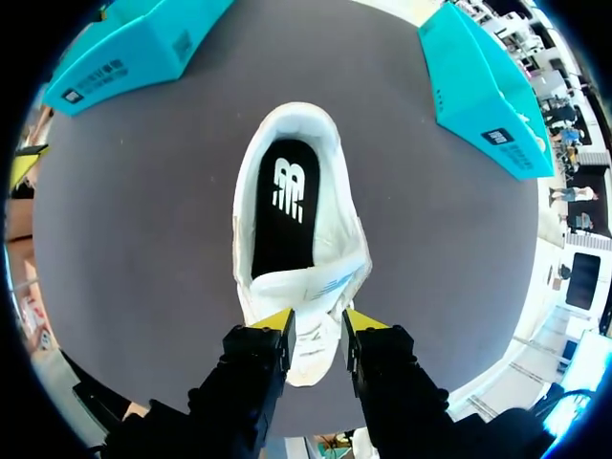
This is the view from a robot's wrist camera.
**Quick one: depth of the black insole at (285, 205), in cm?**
18

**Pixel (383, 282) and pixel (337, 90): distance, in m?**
0.27

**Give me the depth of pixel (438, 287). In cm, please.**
29

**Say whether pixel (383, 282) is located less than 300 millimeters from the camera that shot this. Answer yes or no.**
Yes

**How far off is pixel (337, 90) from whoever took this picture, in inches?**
9

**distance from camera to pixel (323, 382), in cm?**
26

